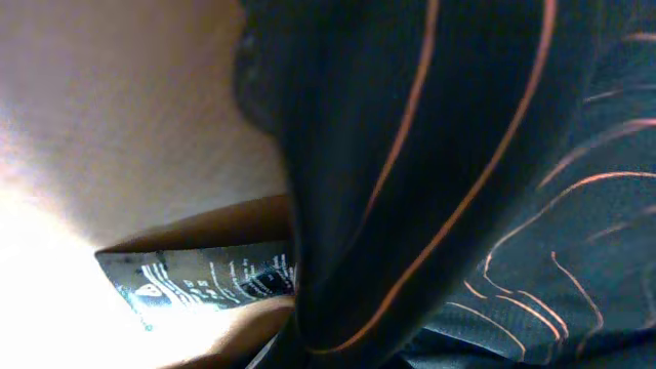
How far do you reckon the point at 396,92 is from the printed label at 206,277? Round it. About 2 in
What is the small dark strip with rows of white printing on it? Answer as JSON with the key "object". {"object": "label"}
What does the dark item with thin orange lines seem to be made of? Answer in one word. Fabric
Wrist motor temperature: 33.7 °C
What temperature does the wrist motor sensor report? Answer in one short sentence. The wrist motor temperature is 33.7 °C.
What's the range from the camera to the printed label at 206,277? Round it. About 3 in
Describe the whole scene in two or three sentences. A dark cloth with thin orange lines fills the right side of this close-up view, and a small printed label sticks out to its left. The upper left is a blurry brownish surface, and the lower left is very brightly lit.
